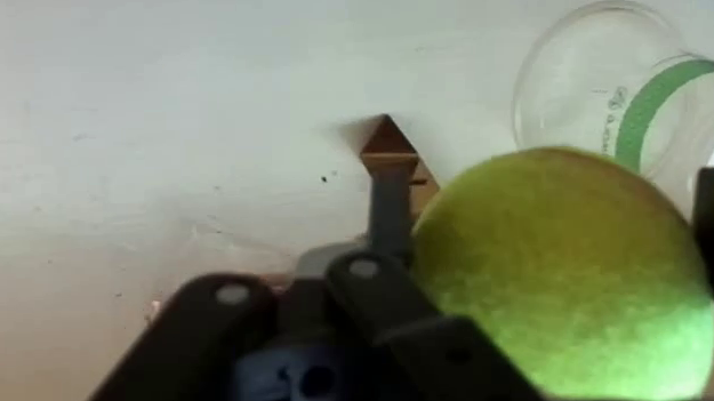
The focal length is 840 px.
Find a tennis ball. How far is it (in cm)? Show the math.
Position in the image: (554, 241)
Edges: (458, 177), (708, 375)
Span in the image = √((708 − 458)² + (375 − 177)²) = 319 px
Physical span ≈ 5.6 cm
Depth = focal length × physical span / span in the image = 840 × 5.6 / 319 = 14.7 cm
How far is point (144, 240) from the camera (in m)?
0.342
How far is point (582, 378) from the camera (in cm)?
13.7
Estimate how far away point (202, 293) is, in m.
0.114
